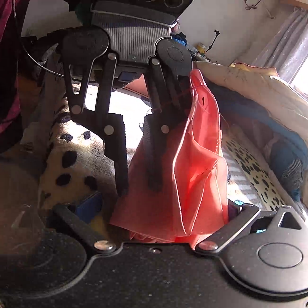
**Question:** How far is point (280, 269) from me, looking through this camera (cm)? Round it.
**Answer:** 4

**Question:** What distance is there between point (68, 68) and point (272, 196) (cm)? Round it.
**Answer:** 51

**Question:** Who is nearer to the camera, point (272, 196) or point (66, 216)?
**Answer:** point (66, 216)

